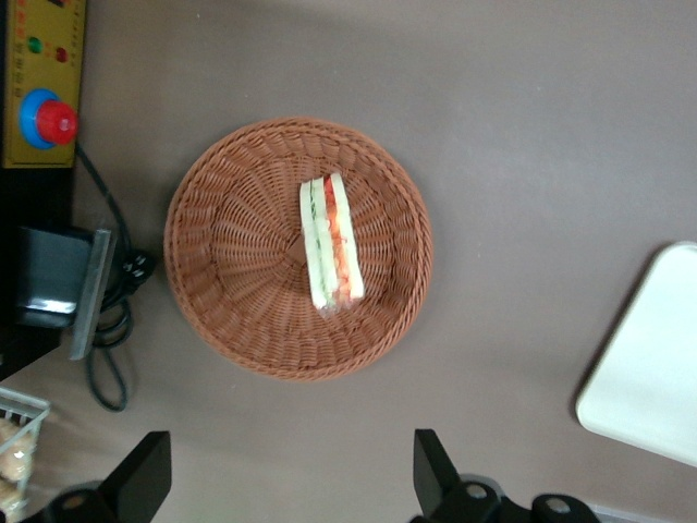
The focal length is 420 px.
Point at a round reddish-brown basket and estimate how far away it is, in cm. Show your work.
Location: (241, 263)
Endpoints: (168, 216), (429, 282)
Apparent size = √((429 − 168)² + (282 − 216)²) = 269 px
True size ≈ 29.1 cm
Depth = focal length × true size ÷ apparent size = 420 × 29.1 ÷ 269 = 45.4 cm
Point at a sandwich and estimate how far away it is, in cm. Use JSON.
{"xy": [332, 245], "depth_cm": 41.3}
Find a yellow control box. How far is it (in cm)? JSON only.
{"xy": [44, 82], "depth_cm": 40.8}
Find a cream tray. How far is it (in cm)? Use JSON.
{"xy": [653, 372], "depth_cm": 54.2}
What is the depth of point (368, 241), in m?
0.49
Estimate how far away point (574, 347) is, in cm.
53.9
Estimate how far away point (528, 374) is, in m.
0.55
